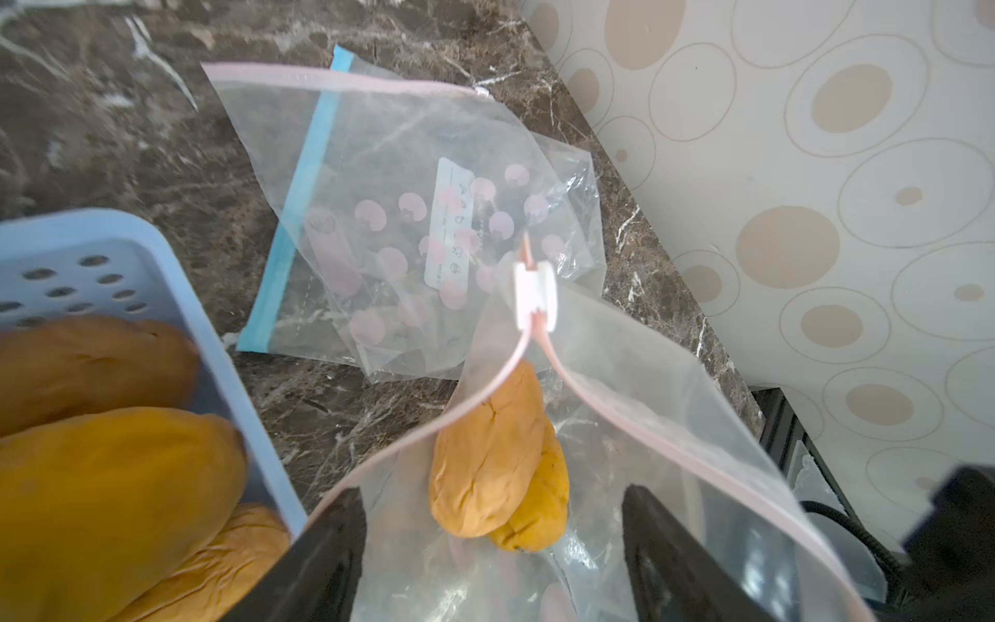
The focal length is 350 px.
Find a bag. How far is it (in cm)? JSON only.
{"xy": [406, 210], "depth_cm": 29.3}
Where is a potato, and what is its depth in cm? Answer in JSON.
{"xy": [112, 372], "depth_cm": 13.7}
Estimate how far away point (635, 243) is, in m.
0.450
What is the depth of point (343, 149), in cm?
28.1
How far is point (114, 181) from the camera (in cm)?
20.3
